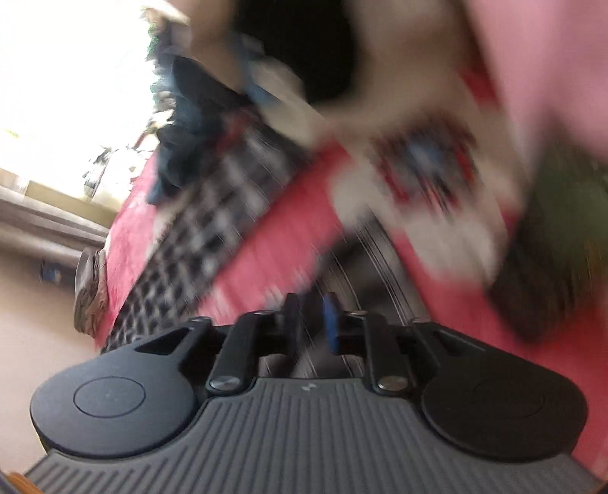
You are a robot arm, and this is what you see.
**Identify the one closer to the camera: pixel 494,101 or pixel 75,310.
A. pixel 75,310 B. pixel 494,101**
B

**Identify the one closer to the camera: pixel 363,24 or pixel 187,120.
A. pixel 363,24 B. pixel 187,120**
A

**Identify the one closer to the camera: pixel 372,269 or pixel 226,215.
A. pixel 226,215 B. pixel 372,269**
B

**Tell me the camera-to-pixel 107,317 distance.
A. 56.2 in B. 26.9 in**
B

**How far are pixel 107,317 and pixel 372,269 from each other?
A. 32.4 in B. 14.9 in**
A

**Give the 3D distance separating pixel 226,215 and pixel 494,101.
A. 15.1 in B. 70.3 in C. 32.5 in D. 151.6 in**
A

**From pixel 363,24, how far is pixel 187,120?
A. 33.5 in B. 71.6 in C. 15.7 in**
C

